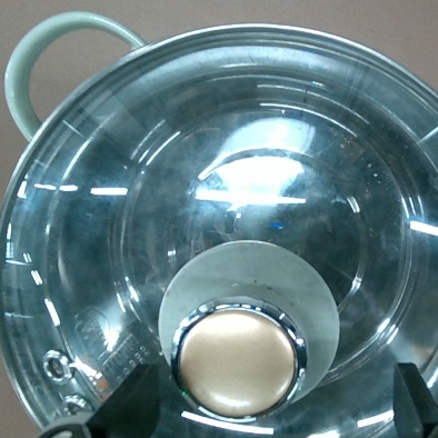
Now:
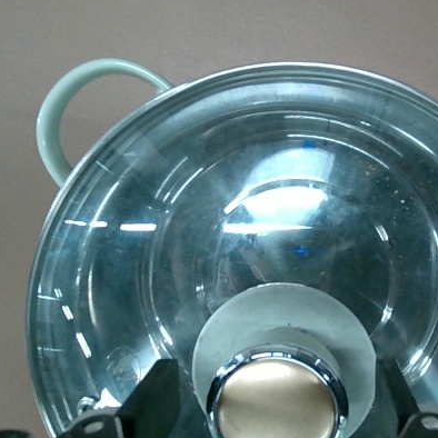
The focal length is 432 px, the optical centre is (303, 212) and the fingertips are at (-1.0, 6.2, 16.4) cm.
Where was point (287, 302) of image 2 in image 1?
[253, 259]
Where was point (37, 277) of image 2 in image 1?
[2, 238]
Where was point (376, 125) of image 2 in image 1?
[351, 94]
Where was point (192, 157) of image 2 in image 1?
[167, 120]
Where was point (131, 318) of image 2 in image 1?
[100, 276]
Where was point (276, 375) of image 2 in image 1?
[240, 326]
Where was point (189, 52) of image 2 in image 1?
[167, 15]
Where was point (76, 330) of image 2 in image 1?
[44, 295]
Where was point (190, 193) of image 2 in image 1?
[164, 158]
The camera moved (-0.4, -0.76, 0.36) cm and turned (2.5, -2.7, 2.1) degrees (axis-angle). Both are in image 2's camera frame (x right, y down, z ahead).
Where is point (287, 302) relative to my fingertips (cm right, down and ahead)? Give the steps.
In image 1: (253, 259)
Lens distortion: small
Without the rotation = (253, 259) rotated by (-2.5, 2.7, -2.1) degrees = (275, 279)
Parallax in y = 279 − 302 = -23 px
Pixels from centre = 279 − 212 = 67 px
Depth = (focal length × move down − pixels from centre × move ahead) ÷ parallax = (432 × (-0.76) − 67 × 0.36) ÷ (-23) = (-328.32 − 24.12) ÷ (-23) = -352.44 ÷ (-23) = 15.3 cm
Right of the camera = (x − centre x) × depth ÷ focal length = (287 − 303) × 15.3 ÷ 432 = -0.6 cm
Down from the camera = (y − centre y) × depth ÷ focal length = (302 − 212) × 15.3 ÷ 432 = 3.2 cm
From the fingertips = (right, down, depth) − fingertips = (-0.6, 3.2, 15.3) − (-1.0, 6.2, 16.4) = (0.4, -3.0, -1.1) cm
Between the fingers? no
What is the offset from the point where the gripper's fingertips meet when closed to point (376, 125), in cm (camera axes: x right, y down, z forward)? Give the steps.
In image 1: (351, 94)
Lens distortion: small
Without the rotation = (351, 94) rotated by (-2.5, 2.7, -2.1) degrees = (367, 111)
Parallax in y = 111 − 125 = -14 px
Pixels from centre = 111 − 212 = -101 px
Depth = (focal length × move down − pixels from centre × move ahead) ÷ parallax = (432 × (-0.76) − (-101) × 0.36) ÷ (-14) = (-328.32 − (-36.36)) ÷ (-14) = -291.96 ÷ (-14) = 20.9 cm
Right of the camera = (x − centre x) × depth ÷ focal length = (376 − 303) × 20.9 ÷ 432 = 3.5 cm
Down from the camera = (y − centre y) × depth ÷ focal length = (125 − 212) × 20.9 ÷ 432 = -4.2 cm
From the fingertips = (right, down, depth) − fingertips = (3.5, -4.2, 20.9) − (-1.0, 6.2, 16.4) = (4.5, -10.4, 4.5) cm
Between the fingers? no
